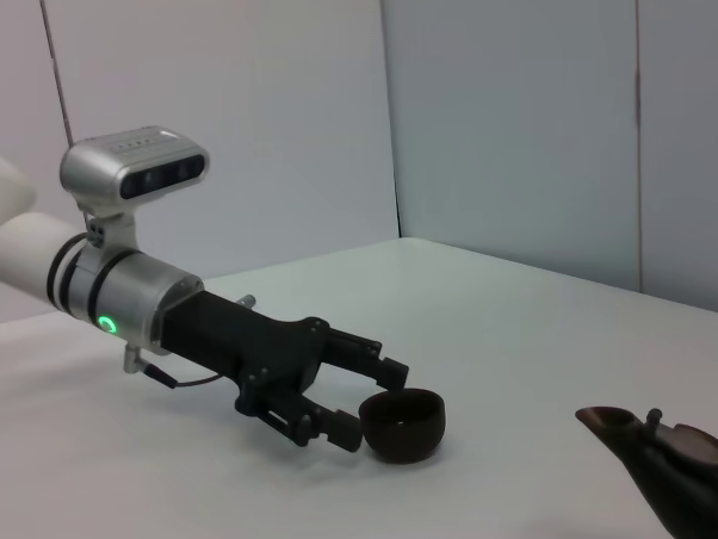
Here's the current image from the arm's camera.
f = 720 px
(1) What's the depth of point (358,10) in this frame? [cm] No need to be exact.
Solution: ~91 centimetres.
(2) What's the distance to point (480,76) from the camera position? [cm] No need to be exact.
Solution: ~82 centimetres.
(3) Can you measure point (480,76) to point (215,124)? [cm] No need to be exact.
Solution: ~31 centimetres.
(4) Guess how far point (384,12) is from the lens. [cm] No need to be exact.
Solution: ~93 centimetres.
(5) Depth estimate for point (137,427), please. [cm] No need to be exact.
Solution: ~50 centimetres.
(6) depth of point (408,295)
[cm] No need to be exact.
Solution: ~74 centimetres.
